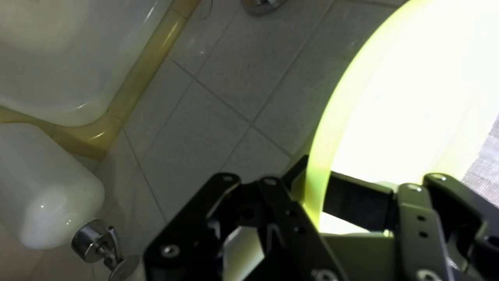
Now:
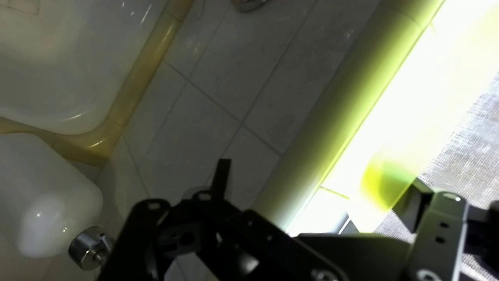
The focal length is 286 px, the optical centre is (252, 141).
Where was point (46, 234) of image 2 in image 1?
[49, 226]
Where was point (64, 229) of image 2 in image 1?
[68, 222]
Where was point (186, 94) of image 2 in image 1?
[192, 92]
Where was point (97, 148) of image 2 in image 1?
[96, 141]
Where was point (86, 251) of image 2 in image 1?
[90, 244]
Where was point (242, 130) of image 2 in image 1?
[252, 131]
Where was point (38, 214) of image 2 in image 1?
[42, 206]
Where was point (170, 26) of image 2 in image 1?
[176, 23]
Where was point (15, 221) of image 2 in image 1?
[18, 212]
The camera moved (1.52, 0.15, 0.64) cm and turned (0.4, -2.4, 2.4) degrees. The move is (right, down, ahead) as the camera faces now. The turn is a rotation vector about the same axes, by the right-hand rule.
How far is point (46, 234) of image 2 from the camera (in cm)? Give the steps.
In image 1: (49, 226)
Lens distortion: small
With the camera's turn undone = (49, 226) rotated by (-0.4, 2.4, -2.4) degrees = (70, 234)
Parallax in x = 70 - 46 = 24 px
Pixels from centre = 70 - 252 = -182 px
Depth = (focal length × move right - pixels from centre × move ahead) / parallax = (286 × 1.52 - (-182) × 0.64) / 24 = (434.72 - (-116.48)) / 24 = 551.2 / 24 = 23.0 cm
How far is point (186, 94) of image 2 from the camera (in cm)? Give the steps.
In image 1: (192, 92)
Lens distortion: small
With the camera's turn undone = (192, 92) rotated by (-0.4, 2.4, -2.4) degrees = (203, 97)
Parallax in x = 203 - 186 = 17 px
Pixels from centre = 203 - 252 = -49 px
Depth = (focal length × move right - pixels from centre × move ahead) / parallax = (286 × 1.52 - (-49) × 0.64) / 17 = (434.72 - (-31.36)) / 17 = 466.08 / 17 = 27.4 cm
